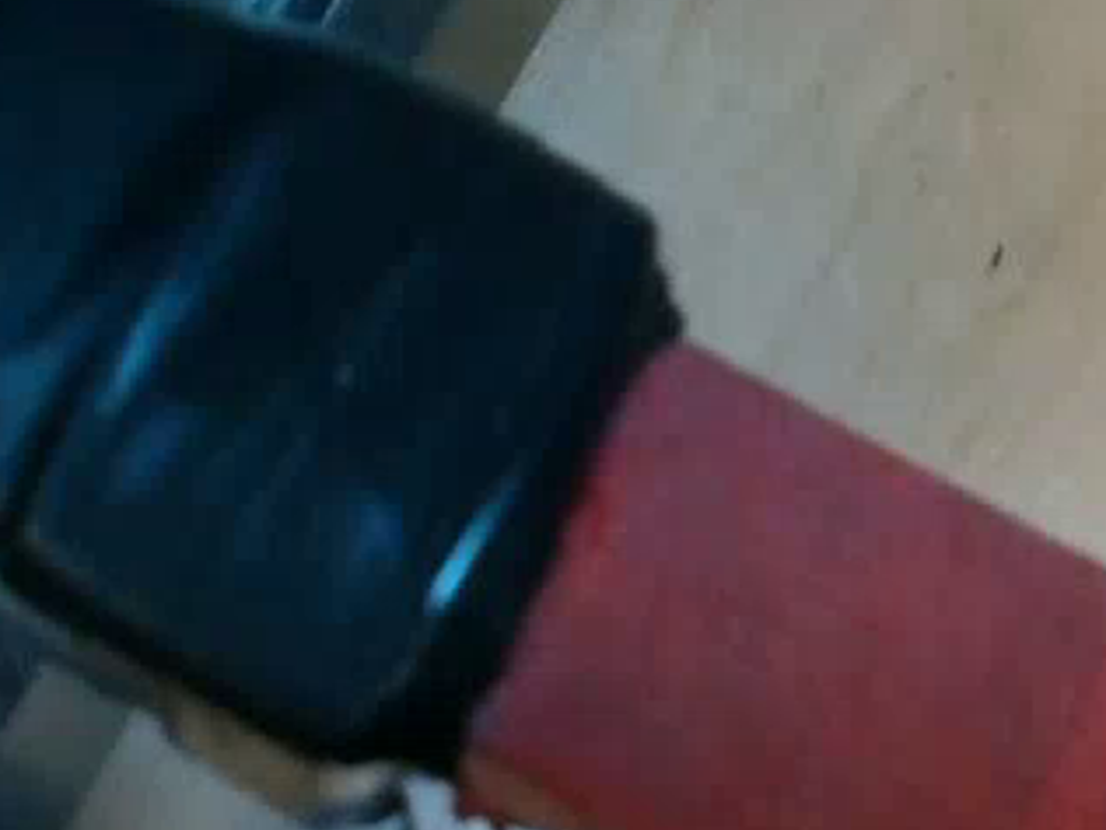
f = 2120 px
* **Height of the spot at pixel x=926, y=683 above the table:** 7.5 in
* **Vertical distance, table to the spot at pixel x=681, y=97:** 0.0 in
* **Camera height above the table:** 11.1 in
